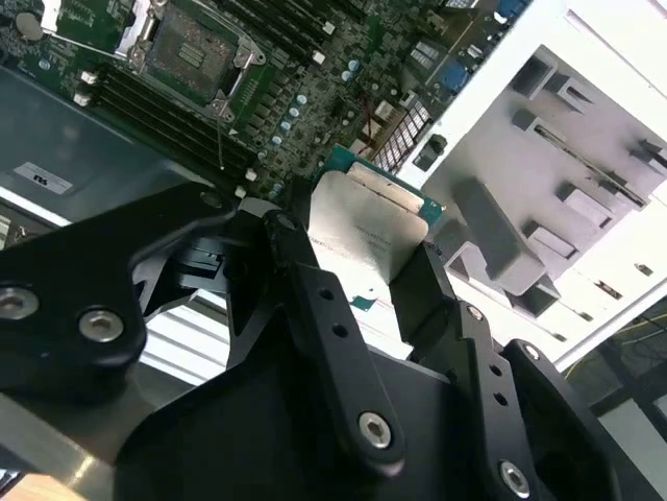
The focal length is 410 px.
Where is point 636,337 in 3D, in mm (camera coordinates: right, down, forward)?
(1148, 339, 1539)

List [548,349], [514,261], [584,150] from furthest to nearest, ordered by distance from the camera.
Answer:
[548,349] > [584,150] > [514,261]

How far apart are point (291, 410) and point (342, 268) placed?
86 mm

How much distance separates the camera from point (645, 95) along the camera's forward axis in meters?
0.355

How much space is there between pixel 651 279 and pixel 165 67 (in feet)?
1.762

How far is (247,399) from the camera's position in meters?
0.069

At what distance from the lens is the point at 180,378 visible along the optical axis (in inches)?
22.02

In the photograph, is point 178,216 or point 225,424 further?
point 178,216

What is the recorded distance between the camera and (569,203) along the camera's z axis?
389 millimetres

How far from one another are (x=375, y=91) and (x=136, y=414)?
0.325 m

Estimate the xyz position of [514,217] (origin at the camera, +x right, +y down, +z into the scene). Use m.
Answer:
(0.182, -0.030, 0.411)

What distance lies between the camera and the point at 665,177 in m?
0.384

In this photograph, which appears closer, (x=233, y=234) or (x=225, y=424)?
(x=225, y=424)

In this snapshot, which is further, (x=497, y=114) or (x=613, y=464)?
(x=497, y=114)

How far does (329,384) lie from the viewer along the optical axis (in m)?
0.067

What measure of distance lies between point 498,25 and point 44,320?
0.242m

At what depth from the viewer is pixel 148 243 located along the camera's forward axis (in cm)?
8.3

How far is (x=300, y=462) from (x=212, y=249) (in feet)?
0.191

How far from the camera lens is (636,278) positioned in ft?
1.485

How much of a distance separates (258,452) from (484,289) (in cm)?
44.6

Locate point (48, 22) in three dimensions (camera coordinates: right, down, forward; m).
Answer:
(-0.193, -0.153, 0.278)

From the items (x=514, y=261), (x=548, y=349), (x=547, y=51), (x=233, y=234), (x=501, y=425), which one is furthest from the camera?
(x=548, y=349)

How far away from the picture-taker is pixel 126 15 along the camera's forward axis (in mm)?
317
